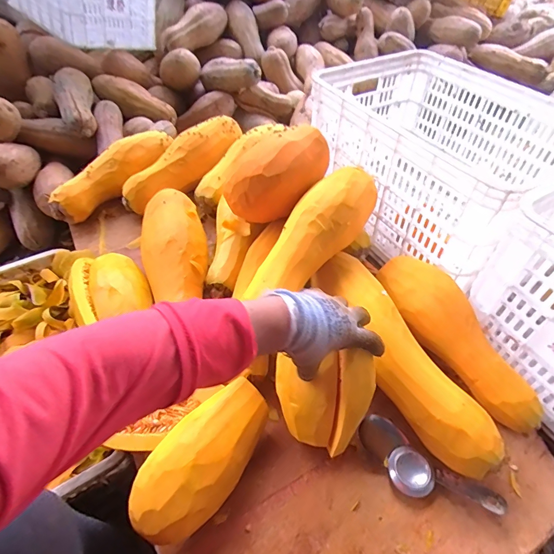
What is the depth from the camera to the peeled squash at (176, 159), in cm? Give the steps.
Edges: (129, 209), (234, 119)
Actual size parallel to the image plane ≈ 35.0 cm
Size in pixels = √((234 − 129)² + (209 − 119)²) = 138 px
Focal length ≈ 360 px
Depth = focal length × actual size / size in pixels = 360 × 35.0 / 138 = 91.3 cm
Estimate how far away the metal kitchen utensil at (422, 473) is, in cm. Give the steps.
Edges: (361, 421), (500, 515)
Actual size parallel to the image plane ≈ 23.9 cm
Size in pixels = √((500 − 361)² + (515 − 421)²) = 168 px
Depth = focal length × actual size / size in pixels = 360 × 23.9 / 168 = 51.2 cm
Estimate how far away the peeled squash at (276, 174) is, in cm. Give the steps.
Edges: (317, 128), (238, 216)
Actual size parallel to the image plane ≈ 22.9 cm
Size in pixels = √((317 − 238)² + (216 − 128)²) = 118 px
Depth = focal length × actual size / size in pixels = 360 × 22.9 / 118 = 69.9 cm
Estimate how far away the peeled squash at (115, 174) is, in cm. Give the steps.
Edges: (59, 214), (163, 132)
Actual size parallel to the image plane ≈ 33.1 cm
Size in pixels = √((163 − 59)² + (214 − 132)²) = 132 px
Depth = focal length × actual size / size in pixels = 360 × 33.1 / 132 = 90.3 cm
